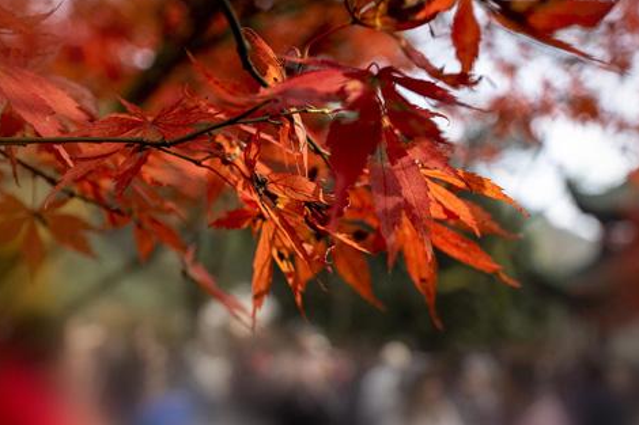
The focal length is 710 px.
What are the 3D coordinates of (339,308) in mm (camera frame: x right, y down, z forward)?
(146, 712, 5269)

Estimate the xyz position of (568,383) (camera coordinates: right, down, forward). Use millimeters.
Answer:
(4058, 2785, 11567)

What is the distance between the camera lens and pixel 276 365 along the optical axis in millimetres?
8247

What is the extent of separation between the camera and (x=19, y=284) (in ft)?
13.8

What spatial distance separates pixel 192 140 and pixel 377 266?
305cm

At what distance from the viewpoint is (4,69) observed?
64 cm

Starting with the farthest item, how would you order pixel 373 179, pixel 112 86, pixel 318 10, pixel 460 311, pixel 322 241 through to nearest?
1. pixel 460 311
2. pixel 112 86
3. pixel 318 10
4. pixel 322 241
5. pixel 373 179

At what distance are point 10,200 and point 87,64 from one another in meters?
2.05

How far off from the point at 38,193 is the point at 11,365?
11.4 ft

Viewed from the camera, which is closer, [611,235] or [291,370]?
[291,370]

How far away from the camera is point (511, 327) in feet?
21.8

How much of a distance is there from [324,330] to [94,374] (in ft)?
17.2

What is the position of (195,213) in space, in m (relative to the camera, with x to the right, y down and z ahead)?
(-0.54, 0.01, 3.08)

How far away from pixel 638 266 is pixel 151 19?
8419 millimetres

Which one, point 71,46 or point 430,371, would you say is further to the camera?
point 430,371

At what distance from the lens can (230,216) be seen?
0.69m

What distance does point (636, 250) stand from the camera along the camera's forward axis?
31.6 feet

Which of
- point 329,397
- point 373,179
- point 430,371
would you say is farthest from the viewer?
point 329,397

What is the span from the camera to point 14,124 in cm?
75

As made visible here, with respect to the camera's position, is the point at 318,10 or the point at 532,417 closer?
the point at 318,10

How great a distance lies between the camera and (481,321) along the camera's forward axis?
5.68 m

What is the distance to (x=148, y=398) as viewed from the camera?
8552mm

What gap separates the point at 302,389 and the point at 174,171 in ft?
24.0
